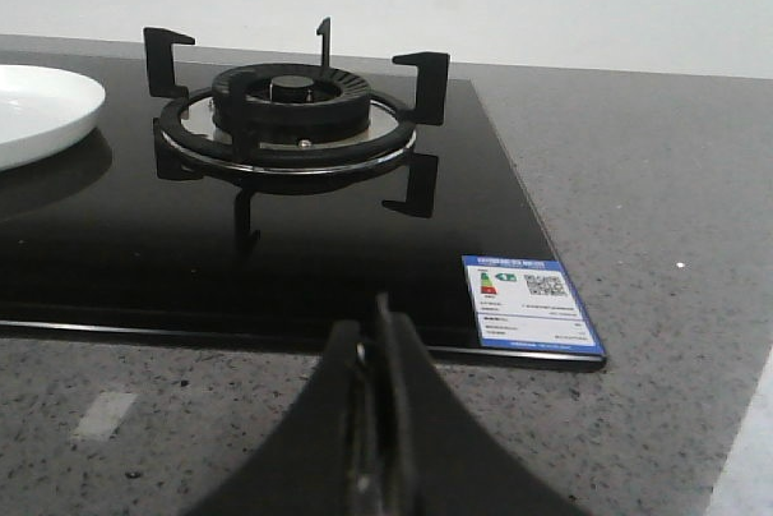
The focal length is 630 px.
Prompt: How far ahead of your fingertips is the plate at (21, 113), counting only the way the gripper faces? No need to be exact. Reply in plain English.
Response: The approach-axis offset between the TCP and the plate at (21, 113) is 32 cm.

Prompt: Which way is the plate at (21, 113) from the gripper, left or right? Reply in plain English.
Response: Horizontally, the plate at (21, 113) is offset from the gripper to the left.

